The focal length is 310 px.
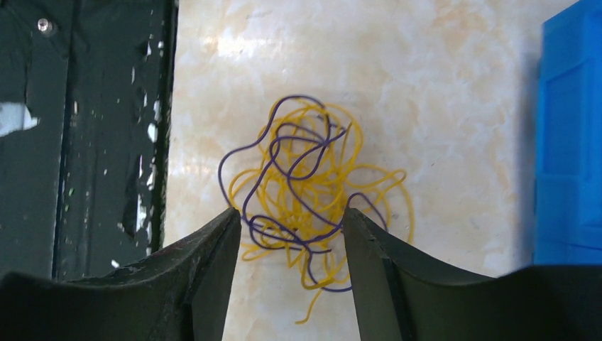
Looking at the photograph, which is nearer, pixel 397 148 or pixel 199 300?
pixel 199 300

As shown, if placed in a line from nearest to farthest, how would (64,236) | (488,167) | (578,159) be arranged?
1. (578,159)
2. (64,236)
3. (488,167)

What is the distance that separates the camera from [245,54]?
22.6 cm

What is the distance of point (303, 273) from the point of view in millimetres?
222

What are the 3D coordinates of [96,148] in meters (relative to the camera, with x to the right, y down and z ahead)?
(-0.143, -0.017, 0.213)

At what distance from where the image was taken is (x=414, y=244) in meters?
0.23

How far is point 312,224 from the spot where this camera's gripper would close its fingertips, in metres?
0.08

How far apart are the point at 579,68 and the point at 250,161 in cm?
22.0

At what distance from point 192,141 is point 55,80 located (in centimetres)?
10.0

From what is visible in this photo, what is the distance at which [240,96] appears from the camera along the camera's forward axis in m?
0.23

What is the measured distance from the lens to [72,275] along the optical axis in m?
0.21

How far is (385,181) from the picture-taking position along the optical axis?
9.02 inches

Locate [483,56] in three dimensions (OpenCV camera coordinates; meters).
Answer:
(0.142, -0.091, 0.238)

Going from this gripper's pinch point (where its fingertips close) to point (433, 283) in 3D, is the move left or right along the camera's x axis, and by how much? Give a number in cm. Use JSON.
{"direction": "right", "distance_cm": 3.0}

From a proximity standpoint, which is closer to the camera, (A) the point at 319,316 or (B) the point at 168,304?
(B) the point at 168,304

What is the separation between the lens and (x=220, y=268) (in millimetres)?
110

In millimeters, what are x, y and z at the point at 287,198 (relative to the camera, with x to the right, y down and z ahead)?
(-10, 19, 223)

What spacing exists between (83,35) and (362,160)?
0.22 meters

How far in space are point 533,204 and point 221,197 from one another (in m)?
0.24

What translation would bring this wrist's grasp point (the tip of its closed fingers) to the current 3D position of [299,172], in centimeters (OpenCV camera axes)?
(0.3, -2.1, 7.6)

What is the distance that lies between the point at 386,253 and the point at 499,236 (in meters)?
0.19

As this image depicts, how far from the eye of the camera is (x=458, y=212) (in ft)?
0.76

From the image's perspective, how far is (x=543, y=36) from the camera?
21.4cm

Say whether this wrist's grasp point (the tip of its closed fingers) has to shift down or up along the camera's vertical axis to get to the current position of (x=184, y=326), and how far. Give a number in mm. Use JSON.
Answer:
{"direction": "down", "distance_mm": 18}

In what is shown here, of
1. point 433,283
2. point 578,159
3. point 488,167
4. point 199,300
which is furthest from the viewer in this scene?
point 488,167

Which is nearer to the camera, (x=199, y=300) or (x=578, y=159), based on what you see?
(x=199, y=300)

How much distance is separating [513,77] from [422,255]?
22.2cm
